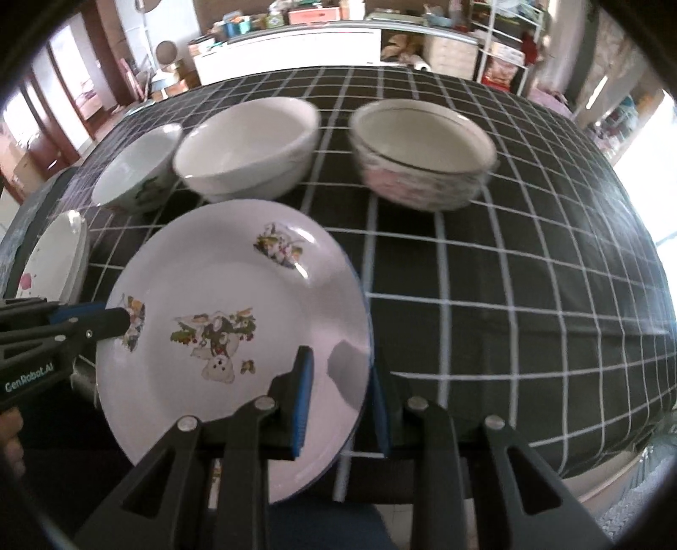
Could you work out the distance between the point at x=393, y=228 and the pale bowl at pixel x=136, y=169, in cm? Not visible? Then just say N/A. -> approximately 29.2 cm
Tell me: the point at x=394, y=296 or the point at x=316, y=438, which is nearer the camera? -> the point at x=316, y=438
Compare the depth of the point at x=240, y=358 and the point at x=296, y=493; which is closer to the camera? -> the point at x=296, y=493
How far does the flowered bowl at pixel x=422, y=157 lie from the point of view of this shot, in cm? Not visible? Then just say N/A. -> approximately 18.9 cm
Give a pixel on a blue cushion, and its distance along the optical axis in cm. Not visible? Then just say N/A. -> N/A
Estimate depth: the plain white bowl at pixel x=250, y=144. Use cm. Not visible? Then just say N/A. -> approximately 20.6 cm
